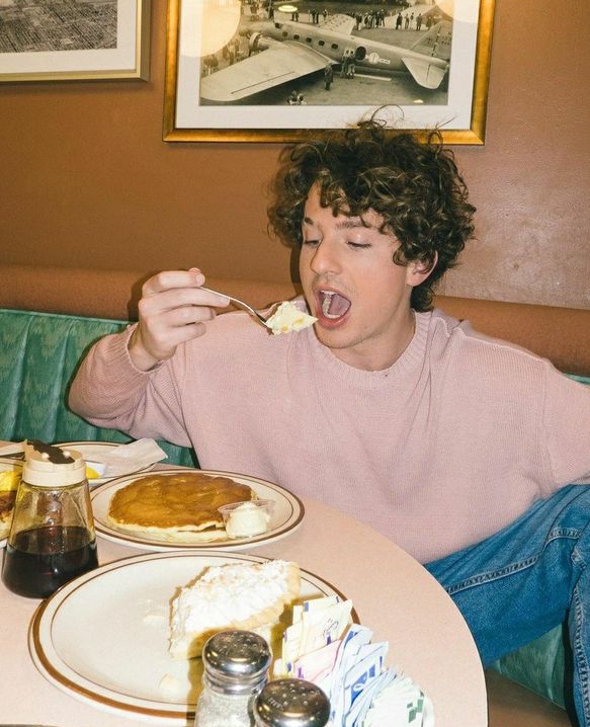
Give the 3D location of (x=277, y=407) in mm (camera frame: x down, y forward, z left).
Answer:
(105, 1711, 41)

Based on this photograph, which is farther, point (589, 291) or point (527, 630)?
point (589, 291)

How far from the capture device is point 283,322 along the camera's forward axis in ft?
5.34

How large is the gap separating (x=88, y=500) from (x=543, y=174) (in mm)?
1821

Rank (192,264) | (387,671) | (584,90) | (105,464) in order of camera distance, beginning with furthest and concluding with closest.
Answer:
(192,264) > (584,90) > (105,464) > (387,671)

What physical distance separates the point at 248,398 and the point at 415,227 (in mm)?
588

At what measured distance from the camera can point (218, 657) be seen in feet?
1.65

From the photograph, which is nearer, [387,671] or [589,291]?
[387,671]

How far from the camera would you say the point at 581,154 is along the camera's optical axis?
2.16 meters

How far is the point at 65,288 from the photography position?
7.74ft

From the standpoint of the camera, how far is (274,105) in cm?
237

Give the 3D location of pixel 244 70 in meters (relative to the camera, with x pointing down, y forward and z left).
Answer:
(-0.99, 2.38, 0.17)

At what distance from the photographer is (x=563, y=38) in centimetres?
213

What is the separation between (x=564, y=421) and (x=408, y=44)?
1.34 meters

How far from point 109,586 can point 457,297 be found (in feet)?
5.20

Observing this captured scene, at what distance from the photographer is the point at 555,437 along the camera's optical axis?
5.08ft

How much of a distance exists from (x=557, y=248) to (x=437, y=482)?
100 centimetres

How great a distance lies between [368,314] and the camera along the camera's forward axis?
1689mm

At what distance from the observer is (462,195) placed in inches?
82.2

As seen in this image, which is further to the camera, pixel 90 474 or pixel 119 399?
pixel 119 399

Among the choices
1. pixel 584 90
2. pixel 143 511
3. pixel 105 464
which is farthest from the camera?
pixel 584 90

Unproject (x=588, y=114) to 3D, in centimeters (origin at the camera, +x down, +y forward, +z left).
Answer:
(-75, 214, -89)

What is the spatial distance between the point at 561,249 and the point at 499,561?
111cm
